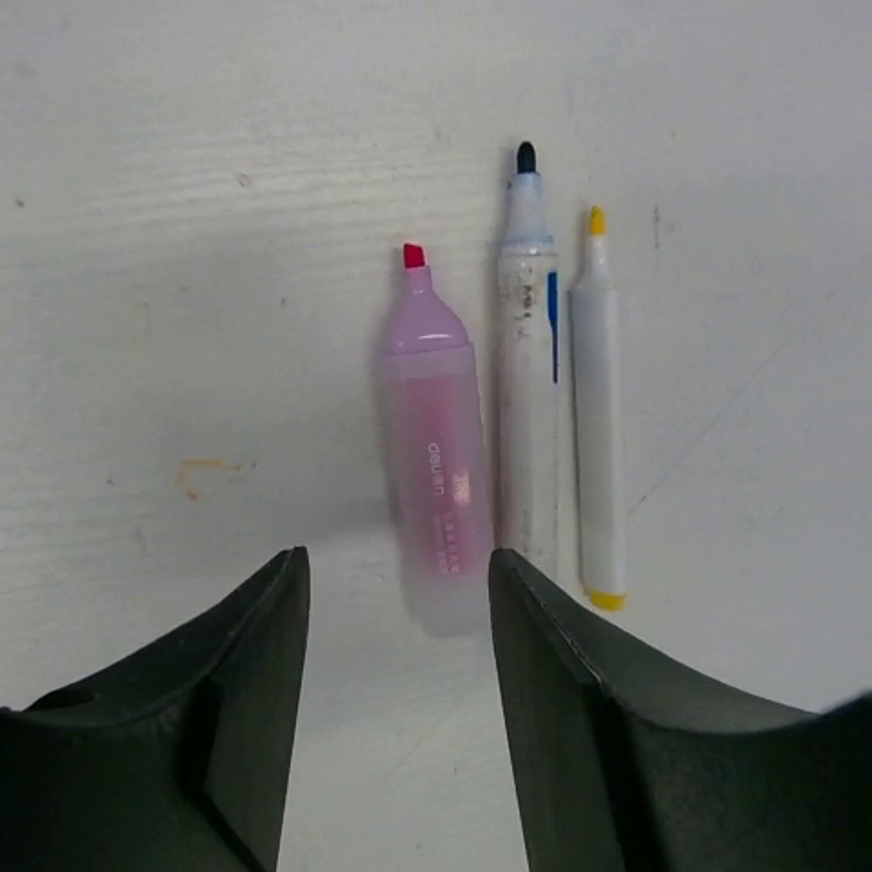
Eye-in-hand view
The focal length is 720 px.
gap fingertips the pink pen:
45 mm.
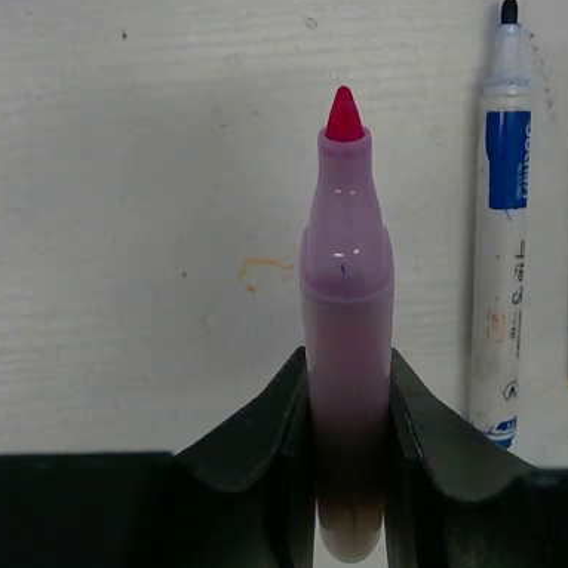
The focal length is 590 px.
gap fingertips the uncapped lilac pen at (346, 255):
68 mm.
